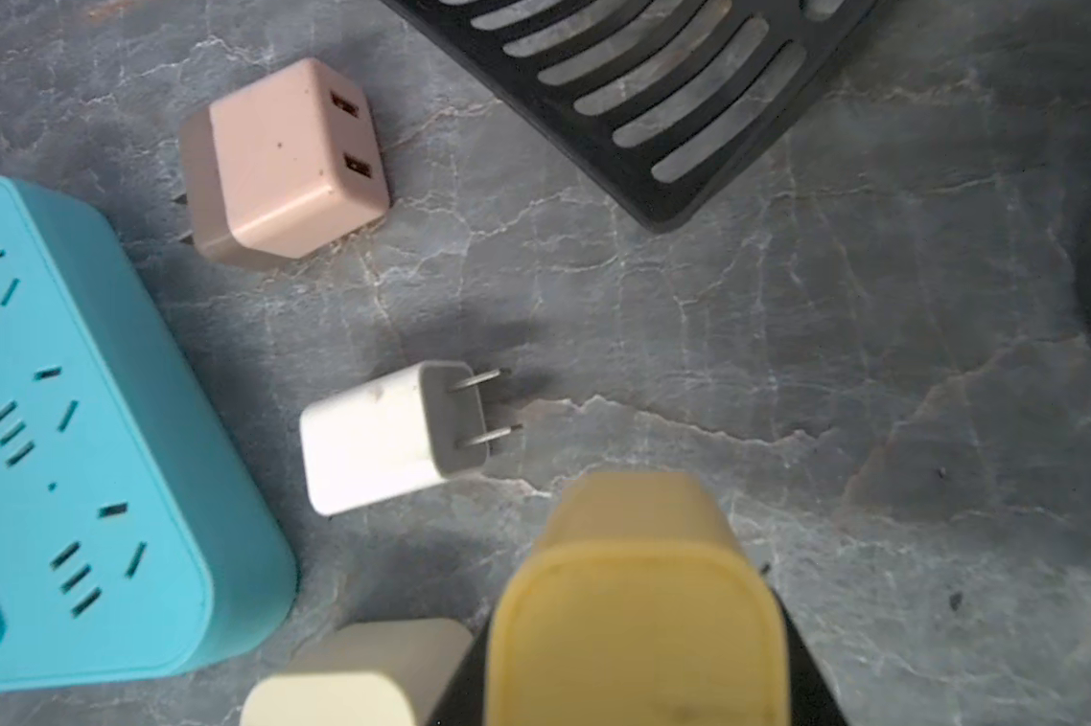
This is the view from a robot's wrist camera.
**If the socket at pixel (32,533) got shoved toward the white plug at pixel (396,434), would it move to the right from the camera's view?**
Yes.

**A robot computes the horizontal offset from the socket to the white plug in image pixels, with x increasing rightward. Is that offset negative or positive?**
Positive.

